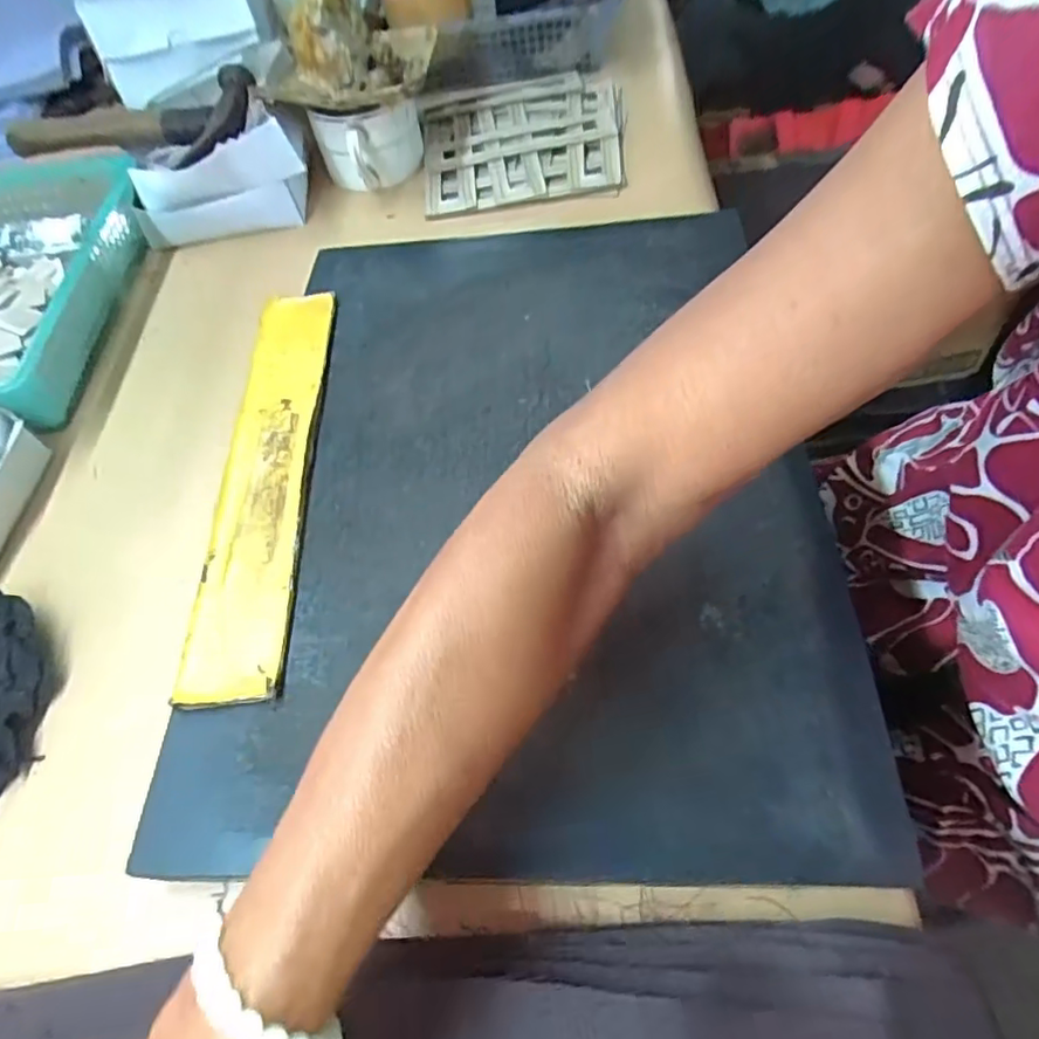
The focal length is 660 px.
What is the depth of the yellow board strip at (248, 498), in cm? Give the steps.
Endpoints: (318, 294), (222, 706)
Actual size: about 22.9 cm
Apparent size = sqrt((318 - 222)^2 + (706 - 294)^2) = 423 px
Depth = focal length * actual size / apparent size = 660 * 22.9 / 423 = 35.7 cm
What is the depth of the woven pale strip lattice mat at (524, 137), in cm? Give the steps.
Endpoints: (423, 159), (622, 128)
Actual size: about 17.4 cm
Apparent size = sqrt((622 - 423)^2 + (159 - 128)^2) = 201 px
Depth = focal length * actual size / apparent size = 660 * 17.4 / 201 = 57.1 cm
